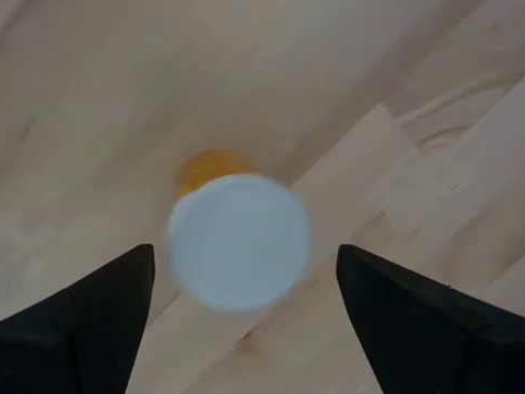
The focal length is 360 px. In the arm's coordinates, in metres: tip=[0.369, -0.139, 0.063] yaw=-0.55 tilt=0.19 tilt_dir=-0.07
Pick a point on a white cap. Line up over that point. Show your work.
White cap: pixel (240, 241)
Going straight down, the gripper lands at: (247, 257)
Gap right in the image ≈ -0.002 m
Gap up in the image ≈ 0.006 m
Image right, in the arm's axes = (cos(yaw), sin(yaw)) = (cos(-0.55), sin(-0.55)) = (0.853, -0.523)
Image up, in the arm's axes = (-sin(yaw), cos(yaw)) = (0.523, 0.853)
Move = gap right × image right + gap up × image up = -0.002 × (0.853, -0.523) + 0.006 × (0.523, 0.853) = (0.001, 0.006) m
Goal = tip + move = (0.369, -0.139) + (0.001, 0.006) = (0.370, -0.133) m
Distance to move = √(0.001² + 0.006²) = 0.006 m
Lined up before the move (within 0.02 m)? 0.006 < 0.02, so yes
